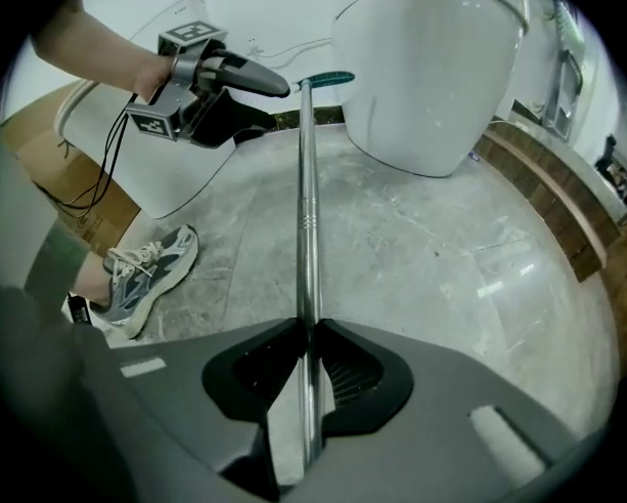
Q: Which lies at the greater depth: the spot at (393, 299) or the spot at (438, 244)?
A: the spot at (438, 244)
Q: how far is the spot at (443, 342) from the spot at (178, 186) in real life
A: ~25.3 inches
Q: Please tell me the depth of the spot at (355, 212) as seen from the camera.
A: ~10.7 inches
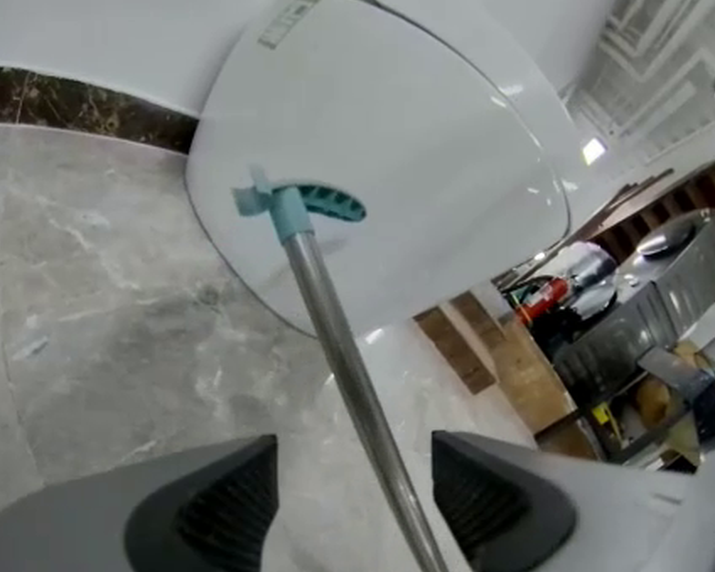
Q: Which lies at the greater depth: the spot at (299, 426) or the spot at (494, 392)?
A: the spot at (494, 392)
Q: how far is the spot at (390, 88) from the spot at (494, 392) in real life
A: ~49.4 inches
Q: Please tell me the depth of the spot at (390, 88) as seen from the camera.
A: ~9.2 inches
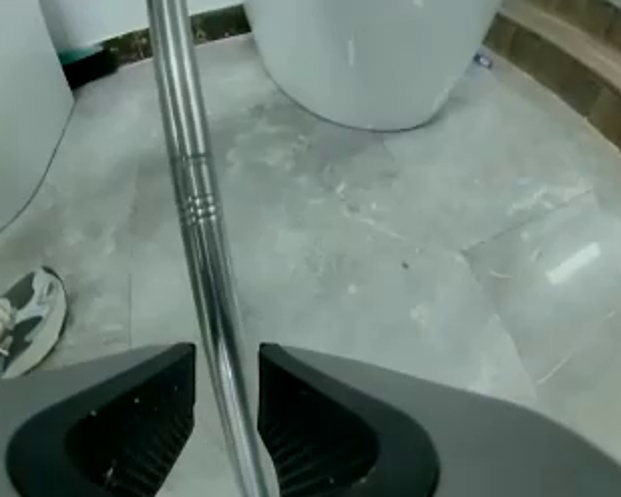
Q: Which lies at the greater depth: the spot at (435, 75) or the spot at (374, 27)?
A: the spot at (435, 75)
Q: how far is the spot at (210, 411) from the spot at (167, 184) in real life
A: ~12.6 inches
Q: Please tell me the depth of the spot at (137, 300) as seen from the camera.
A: ~12.6 inches
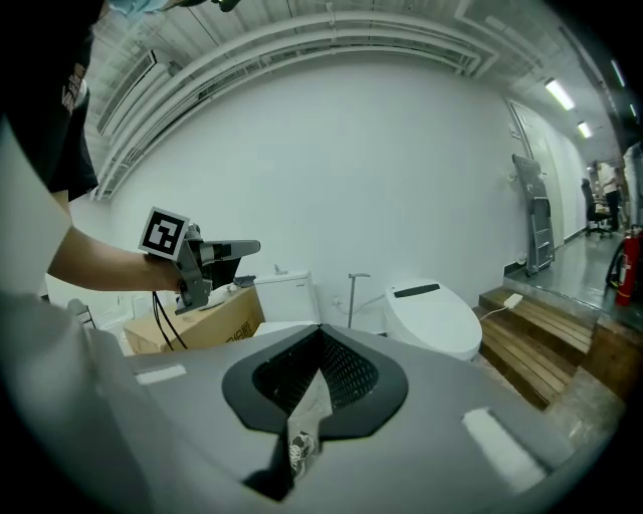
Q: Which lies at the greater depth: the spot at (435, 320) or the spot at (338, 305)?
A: the spot at (338, 305)
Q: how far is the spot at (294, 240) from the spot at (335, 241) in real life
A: ~10.8 inches
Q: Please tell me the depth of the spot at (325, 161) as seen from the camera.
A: ~36.8 inches
